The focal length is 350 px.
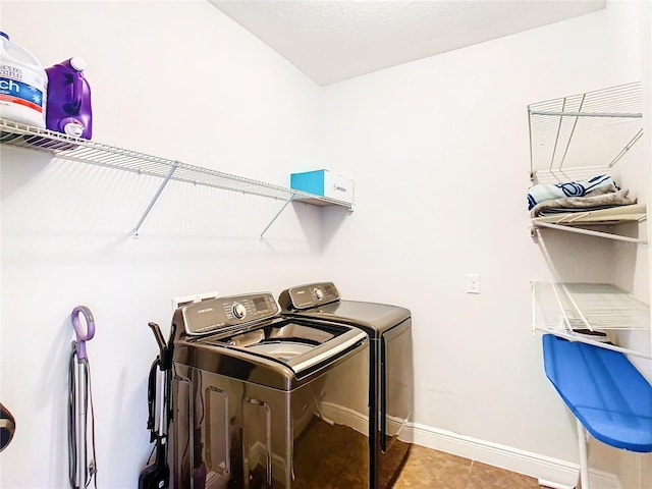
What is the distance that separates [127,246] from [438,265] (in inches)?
68.7

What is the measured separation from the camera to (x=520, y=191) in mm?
2010

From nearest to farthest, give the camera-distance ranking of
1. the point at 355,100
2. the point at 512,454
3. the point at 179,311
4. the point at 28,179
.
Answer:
the point at 28,179 < the point at 179,311 < the point at 512,454 < the point at 355,100

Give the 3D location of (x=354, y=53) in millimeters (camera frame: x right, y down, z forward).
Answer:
(183, -1248, 2260)

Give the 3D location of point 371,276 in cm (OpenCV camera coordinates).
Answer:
(32, 23, 247)

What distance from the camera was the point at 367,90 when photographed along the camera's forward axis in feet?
8.30

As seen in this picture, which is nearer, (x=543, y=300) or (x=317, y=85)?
(x=543, y=300)

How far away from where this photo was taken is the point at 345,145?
260 centimetres

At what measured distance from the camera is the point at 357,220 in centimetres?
254

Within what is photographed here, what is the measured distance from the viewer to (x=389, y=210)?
241cm

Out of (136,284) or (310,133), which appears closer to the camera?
(136,284)

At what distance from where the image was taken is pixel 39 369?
1.14 m

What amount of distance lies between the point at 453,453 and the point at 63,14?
2.87 metres

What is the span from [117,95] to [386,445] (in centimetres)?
200

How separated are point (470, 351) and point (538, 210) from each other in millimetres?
1022

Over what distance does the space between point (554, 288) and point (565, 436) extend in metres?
0.81

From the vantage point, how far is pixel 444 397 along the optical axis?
7.22 ft

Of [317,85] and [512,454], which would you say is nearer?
[512,454]

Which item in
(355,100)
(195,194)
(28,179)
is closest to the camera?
(28,179)

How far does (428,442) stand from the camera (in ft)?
7.30

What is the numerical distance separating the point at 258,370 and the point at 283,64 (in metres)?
2.04

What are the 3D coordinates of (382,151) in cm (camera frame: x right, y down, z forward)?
(40, -66, 245)

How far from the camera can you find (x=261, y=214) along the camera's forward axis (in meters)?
2.11
